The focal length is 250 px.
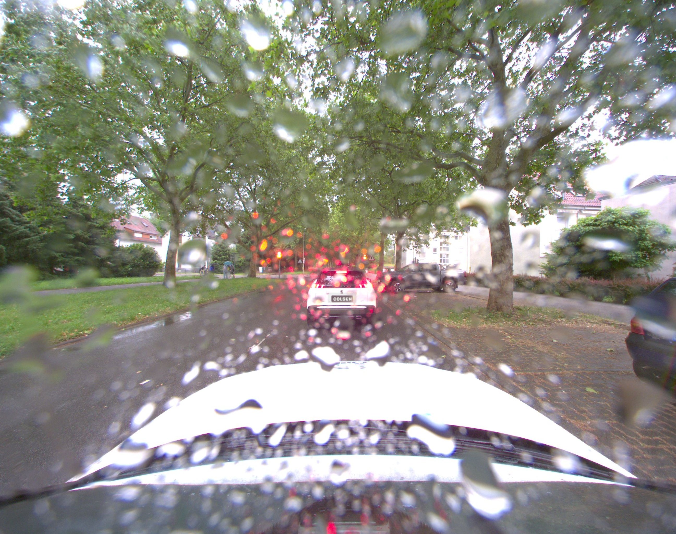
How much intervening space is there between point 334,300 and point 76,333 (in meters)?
5.71

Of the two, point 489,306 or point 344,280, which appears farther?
point 489,306

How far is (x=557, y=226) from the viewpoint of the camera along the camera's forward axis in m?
21.8

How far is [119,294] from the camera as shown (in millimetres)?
10989

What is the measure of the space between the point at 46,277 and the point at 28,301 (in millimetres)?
18259

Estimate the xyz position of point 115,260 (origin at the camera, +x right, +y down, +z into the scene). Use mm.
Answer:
(-23931, -472, 26666)

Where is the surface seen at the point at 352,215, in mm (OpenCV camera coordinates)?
(1195, -6003, 30628)

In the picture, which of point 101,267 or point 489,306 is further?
point 101,267

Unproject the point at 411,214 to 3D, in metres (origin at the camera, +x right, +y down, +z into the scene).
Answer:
(4.91, -3.57, 17.98)

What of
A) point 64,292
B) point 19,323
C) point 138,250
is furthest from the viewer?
point 138,250

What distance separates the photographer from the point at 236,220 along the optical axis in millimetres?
32552

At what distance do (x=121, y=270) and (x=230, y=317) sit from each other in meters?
28.6

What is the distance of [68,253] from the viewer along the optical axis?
22817 mm

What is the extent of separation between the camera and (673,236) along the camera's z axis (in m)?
13.7

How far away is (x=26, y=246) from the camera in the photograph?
19.1m

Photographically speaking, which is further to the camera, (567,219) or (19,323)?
(567,219)

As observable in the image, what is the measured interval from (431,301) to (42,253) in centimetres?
2953

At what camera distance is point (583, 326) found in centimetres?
607

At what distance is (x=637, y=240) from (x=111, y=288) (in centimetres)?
2680

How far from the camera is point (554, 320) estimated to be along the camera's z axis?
6558mm

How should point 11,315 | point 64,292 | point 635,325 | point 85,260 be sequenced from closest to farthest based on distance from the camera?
point 635,325 < point 11,315 < point 64,292 < point 85,260

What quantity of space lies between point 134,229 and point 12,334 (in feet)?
217

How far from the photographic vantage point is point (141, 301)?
9423mm
